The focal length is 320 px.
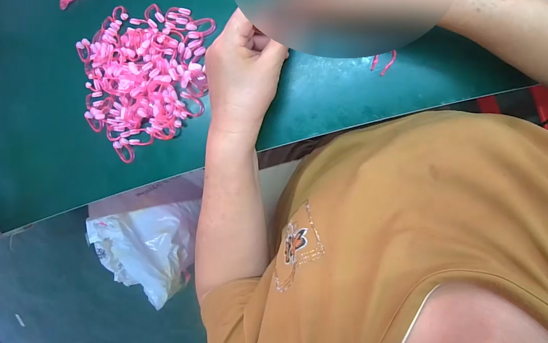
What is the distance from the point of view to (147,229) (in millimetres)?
832

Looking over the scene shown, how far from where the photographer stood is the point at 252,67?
0.280 m

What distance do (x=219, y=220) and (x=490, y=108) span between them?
0.953 metres

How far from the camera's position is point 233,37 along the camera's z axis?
269 mm

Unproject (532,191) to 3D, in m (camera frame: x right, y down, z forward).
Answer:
(0.166, 0.012, 0.152)

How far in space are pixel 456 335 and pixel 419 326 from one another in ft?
0.084

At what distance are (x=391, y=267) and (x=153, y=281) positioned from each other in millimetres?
713

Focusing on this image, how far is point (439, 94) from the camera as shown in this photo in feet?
1.040

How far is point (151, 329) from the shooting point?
149.7cm

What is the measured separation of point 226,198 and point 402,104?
0.220 metres

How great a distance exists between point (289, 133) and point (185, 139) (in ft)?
0.434

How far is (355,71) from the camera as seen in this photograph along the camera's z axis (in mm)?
331

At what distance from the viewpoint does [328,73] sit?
1.105 ft

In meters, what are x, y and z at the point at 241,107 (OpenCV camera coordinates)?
(-0.031, -0.059, 0.289)

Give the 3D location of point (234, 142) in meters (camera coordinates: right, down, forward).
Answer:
(-0.039, -0.028, 0.303)

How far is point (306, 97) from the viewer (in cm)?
34.6

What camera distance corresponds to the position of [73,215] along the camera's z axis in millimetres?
1413
